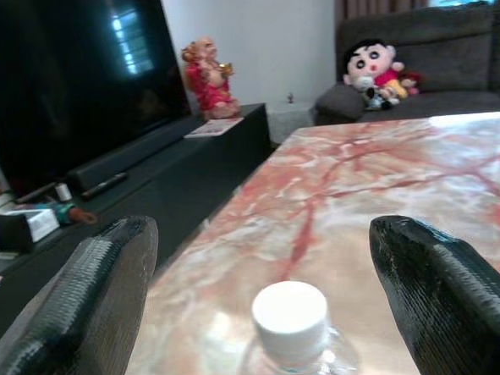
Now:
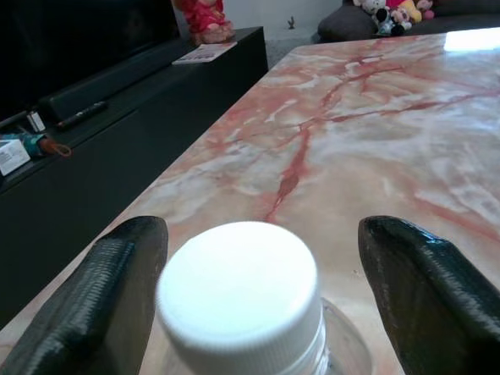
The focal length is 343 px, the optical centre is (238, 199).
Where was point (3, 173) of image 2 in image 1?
[34, 240]
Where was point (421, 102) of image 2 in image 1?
[404, 180]
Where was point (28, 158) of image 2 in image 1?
[57, 226]
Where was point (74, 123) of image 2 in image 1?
[98, 192]
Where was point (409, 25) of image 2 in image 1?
[396, 101]
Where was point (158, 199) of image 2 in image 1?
[192, 264]
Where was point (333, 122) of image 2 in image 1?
[333, 197]
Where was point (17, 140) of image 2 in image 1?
[49, 209]
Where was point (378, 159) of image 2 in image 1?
hidden
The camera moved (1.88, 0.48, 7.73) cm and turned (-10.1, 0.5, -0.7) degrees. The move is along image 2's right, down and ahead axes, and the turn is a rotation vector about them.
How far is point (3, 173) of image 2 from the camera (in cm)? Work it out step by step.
In image 1: (34, 240)
Lens distortion: small
With the camera's turn undone = (34, 240) rotated by (10.1, -0.5, 0.7) degrees = (31, 177)
Shift in x = 31 - 3 = 28 px
Pixels from centre = 31 - 238 = -207 px
Depth = (focal length * move right - pixels from centre * move ahead) / shift = (343 * 1.88 - (-207) * 7.73) / 28 = (644.84 - (-1600.11)) / 28 = 2244.95 / 28 = 80.2 cm
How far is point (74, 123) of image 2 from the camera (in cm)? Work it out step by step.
In image 1: (98, 192)
Lens distortion: small
With the camera's turn undone = (98, 192) rotated by (10.1, -0.5, 0.7) degrees = (92, 129)
Shift in x = 92 - 74 = 18 px
Pixels from centre = 92 - 238 = -146 px
Depth = (focal length * move right - pixels from centre * move ahead) / shift = (343 * 1.88 - (-146) * 7.73) / 18 = (644.84 - (-1128.58)) / 18 = 1773.42 / 18 = 98.5 cm
